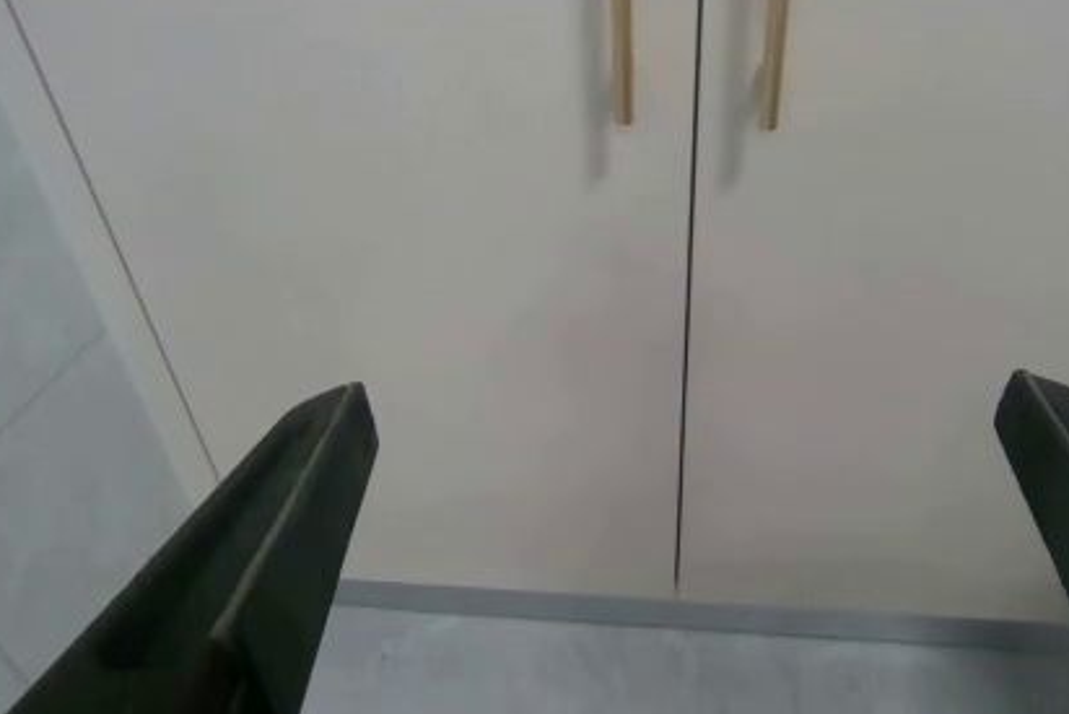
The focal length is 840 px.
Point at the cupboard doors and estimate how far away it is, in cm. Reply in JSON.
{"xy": [673, 201], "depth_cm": 51.3}
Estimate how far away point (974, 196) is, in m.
0.490
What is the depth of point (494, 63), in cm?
46.9
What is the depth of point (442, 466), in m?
0.682
